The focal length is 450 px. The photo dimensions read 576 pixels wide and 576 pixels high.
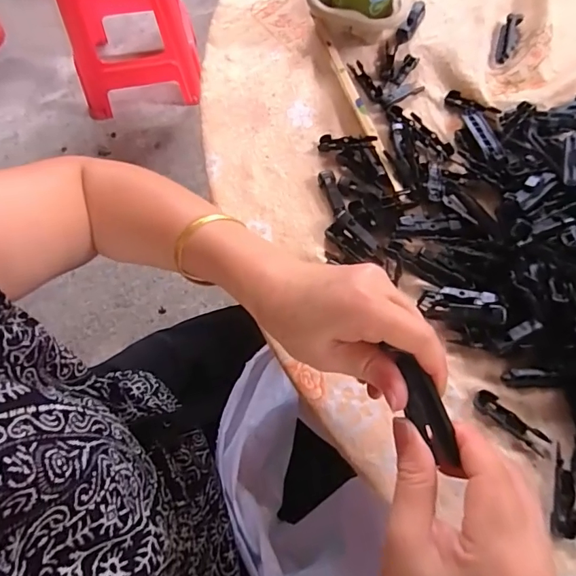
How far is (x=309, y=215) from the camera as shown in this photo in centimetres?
38.9

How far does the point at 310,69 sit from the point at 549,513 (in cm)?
42.9

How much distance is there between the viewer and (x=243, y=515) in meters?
0.54

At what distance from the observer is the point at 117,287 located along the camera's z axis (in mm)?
1189

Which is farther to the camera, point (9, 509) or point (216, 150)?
point (216, 150)

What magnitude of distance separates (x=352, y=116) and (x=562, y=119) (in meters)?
0.20

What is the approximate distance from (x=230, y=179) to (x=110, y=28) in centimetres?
150.2

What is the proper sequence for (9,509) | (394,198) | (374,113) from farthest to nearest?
(374,113) → (394,198) → (9,509)

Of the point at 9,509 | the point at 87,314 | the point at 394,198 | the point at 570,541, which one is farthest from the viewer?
the point at 87,314

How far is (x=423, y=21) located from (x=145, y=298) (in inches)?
36.68

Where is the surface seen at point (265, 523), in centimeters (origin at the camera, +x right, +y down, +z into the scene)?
(-2.3, 26.1, 55.0)

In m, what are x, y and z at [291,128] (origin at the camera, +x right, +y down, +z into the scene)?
(0.004, -0.161, 0.422)

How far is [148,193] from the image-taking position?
331 mm

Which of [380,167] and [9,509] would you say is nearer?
[9,509]

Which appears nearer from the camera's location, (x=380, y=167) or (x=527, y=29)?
(x=380, y=167)

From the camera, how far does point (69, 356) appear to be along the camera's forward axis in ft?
1.06

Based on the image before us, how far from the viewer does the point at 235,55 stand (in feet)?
1.50

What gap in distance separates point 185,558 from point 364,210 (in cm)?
32.2

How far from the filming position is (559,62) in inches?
17.35

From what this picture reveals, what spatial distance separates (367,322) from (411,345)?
26mm

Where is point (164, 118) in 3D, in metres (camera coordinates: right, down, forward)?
(-0.398, -0.563, 1.405)

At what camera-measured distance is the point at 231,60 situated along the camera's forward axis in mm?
455

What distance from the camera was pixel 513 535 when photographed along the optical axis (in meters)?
0.21
